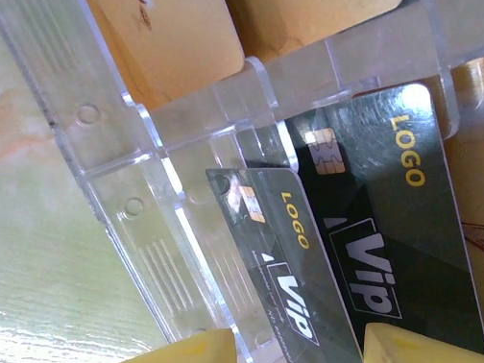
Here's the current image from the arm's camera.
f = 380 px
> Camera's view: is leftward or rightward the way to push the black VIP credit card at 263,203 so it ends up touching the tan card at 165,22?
Leftward
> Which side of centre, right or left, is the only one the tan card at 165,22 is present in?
Left
